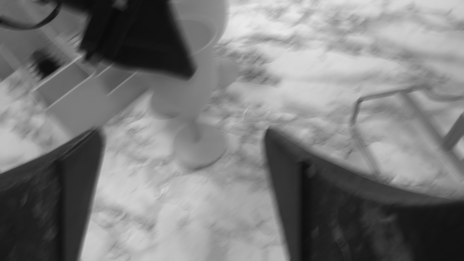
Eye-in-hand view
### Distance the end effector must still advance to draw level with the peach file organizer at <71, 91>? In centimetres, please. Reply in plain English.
20.1 cm or so.

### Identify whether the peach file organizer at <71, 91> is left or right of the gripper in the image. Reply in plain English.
That's left.

